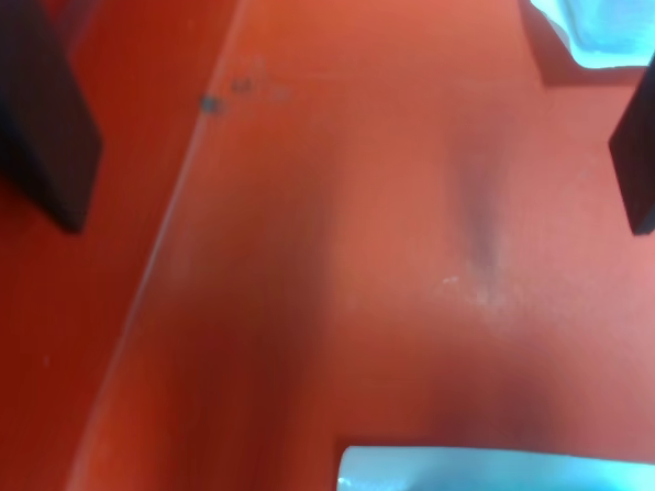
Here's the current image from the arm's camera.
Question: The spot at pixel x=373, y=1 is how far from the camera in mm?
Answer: 197 mm

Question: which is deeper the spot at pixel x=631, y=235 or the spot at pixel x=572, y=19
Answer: The spot at pixel x=572, y=19

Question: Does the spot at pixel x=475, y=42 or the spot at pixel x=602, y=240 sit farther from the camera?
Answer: The spot at pixel x=475, y=42

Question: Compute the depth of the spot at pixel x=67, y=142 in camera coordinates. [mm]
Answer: 96 mm

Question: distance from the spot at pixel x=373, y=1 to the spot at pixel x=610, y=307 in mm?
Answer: 110 mm

